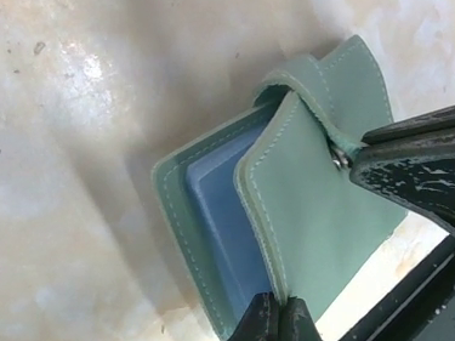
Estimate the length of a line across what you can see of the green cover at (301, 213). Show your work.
Physical size ≈ 6.5 cm
Edges: (255, 102), (336, 296)
Apparent size = √((336 - 255)² + (296 - 102)²) = 210 px
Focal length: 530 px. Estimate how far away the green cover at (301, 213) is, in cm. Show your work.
Distance from the camera = focal length × physical size / apparent size = 530 × 6.5 / 210 = 16.4 cm
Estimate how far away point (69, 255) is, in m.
0.15
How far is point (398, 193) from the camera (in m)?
0.16
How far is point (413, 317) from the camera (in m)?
0.27
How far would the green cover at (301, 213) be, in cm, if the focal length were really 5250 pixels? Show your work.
Distance from the camera = focal length × physical size / apparent size = 5250 × 6.5 / 210 = 162.5 cm
